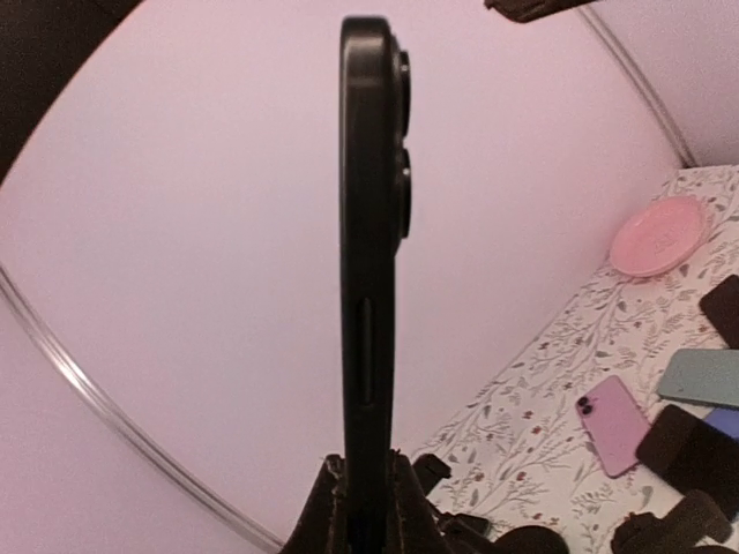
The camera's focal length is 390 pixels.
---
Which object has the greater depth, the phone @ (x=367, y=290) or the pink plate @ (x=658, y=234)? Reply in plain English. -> Farther: the pink plate
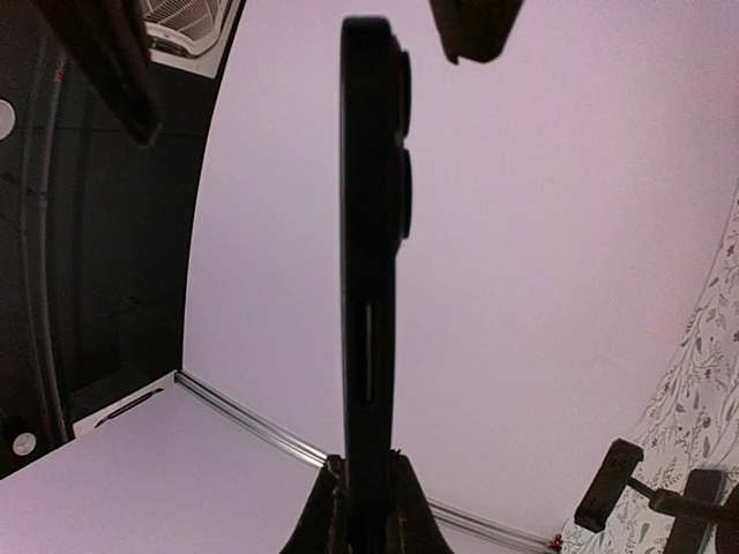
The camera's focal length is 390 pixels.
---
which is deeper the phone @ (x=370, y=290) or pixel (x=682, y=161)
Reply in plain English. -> Probably pixel (x=682, y=161).
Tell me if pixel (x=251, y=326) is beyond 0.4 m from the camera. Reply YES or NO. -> YES
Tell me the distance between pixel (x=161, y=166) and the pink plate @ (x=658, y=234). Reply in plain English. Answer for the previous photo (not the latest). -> Close to 0.863 m.
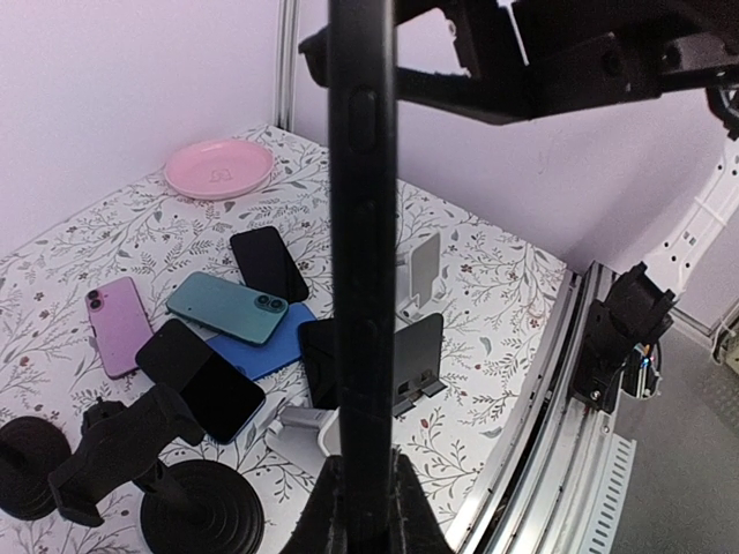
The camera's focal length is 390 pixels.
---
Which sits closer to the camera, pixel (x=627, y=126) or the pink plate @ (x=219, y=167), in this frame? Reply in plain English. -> Pretty sure it's pixel (x=627, y=126).
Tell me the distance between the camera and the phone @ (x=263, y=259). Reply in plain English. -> That's 0.516 m.
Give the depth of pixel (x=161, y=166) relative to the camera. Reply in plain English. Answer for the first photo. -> Maybe 0.581 m.
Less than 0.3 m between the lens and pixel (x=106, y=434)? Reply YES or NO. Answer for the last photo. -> YES
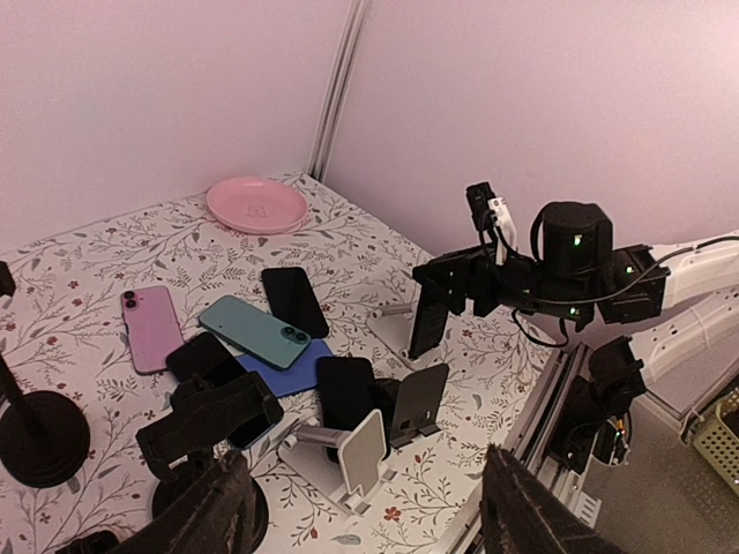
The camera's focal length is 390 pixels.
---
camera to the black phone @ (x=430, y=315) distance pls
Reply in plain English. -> 0.509 m from the camera.
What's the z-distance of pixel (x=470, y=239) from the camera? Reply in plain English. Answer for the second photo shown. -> Close to 0.600 m.
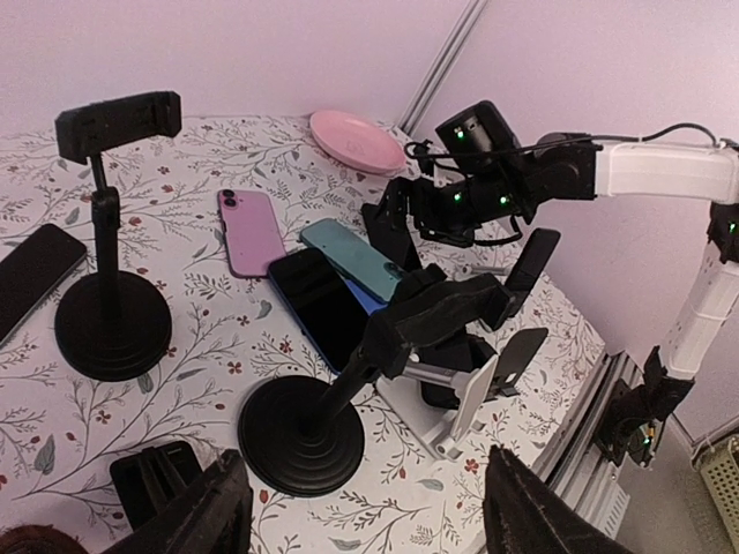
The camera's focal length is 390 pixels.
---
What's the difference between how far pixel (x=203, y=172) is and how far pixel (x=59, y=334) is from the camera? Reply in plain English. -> Depth difference is 0.237 m.
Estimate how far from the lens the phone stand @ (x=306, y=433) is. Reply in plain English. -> The depth is 0.304 m.
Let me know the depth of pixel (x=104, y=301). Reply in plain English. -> Looks like 0.273 m.
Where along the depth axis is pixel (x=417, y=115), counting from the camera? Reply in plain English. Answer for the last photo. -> 0.918 m from the camera.
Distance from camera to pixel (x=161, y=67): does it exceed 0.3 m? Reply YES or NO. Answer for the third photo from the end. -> YES
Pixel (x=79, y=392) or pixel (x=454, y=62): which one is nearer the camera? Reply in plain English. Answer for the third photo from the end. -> Pixel (x=79, y=392) sits closer.
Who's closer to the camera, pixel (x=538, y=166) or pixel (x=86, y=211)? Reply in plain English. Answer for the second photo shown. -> It looks like pixel (x=538, y=166) is nearer.
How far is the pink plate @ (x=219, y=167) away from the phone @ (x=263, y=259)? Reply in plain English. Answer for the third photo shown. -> I get 0.268 m.
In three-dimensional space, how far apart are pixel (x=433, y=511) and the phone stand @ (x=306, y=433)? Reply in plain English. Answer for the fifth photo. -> roughly 0.145 m
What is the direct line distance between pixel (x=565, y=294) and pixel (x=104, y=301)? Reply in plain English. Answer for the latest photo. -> About 0.808 m, straight-line.
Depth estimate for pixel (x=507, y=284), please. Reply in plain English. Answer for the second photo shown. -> The camera is 0.590 m from pixel (x=507, y=284).
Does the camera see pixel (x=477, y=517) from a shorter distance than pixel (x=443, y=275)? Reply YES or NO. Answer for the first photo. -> YES
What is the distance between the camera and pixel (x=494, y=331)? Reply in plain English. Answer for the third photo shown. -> The camera is 0.486 m from pixel (x=494, y=331).
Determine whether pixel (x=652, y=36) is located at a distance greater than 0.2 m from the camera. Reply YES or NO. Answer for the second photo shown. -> YES
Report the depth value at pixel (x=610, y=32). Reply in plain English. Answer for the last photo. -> Somewhere near 0.561 m.
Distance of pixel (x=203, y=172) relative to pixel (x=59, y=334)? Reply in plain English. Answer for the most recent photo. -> Straight line: 0.306 m.
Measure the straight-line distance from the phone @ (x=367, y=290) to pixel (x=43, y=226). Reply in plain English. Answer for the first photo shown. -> That's roughly 0.800 m.
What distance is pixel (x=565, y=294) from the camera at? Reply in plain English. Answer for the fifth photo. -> 0.767 m from the camera.
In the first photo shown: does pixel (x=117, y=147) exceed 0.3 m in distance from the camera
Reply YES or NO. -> YES
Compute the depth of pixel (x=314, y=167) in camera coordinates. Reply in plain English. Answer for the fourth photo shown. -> Around 0.963 m.
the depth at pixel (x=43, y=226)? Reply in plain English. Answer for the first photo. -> The depth is 0.568 m.
